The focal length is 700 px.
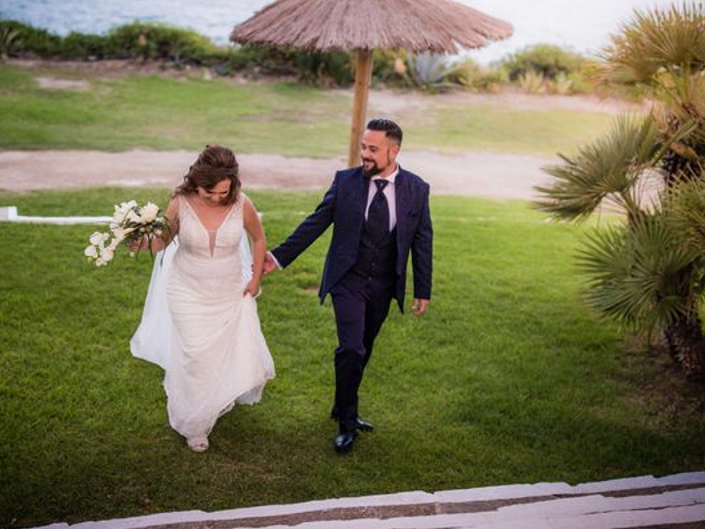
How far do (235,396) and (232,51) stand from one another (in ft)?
57.2

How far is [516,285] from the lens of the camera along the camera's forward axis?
791 cm

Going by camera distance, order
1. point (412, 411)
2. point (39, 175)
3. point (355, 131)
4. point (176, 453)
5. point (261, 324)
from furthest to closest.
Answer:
1. point (39, 175)
2. point (355, 131)
3. point (261, 324)
4. point (412, 411)
5. point (176, 453)

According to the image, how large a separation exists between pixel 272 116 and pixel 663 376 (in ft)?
37.7

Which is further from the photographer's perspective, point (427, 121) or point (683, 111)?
point (427, 121)

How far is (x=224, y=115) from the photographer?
1545 cm

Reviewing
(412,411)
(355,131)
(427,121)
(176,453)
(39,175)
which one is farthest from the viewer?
(427,121)

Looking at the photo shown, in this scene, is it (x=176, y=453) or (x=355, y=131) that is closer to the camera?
(x=176, y=453)

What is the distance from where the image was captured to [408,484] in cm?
451

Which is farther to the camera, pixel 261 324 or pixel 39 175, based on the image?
pixel 39 175

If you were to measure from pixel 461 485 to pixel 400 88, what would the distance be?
1695 centimetres

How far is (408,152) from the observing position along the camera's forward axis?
1393 cm

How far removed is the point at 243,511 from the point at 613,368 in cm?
407

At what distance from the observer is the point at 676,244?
525 cm

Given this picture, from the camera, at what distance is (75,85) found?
16566 millimetres

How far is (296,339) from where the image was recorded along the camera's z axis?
6.22 meters

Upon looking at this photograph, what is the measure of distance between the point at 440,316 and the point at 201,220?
3153 millimetres

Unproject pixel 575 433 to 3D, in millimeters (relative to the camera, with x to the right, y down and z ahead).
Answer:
(1652, 1257, 5268)

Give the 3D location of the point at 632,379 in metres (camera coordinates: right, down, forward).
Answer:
(2.44, 1.00, 6.19)

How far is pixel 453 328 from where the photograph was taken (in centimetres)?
673

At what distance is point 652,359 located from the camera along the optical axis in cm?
653

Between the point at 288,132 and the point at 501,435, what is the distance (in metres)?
10.5

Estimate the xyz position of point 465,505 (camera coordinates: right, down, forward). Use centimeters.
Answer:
(60, 127, 373)
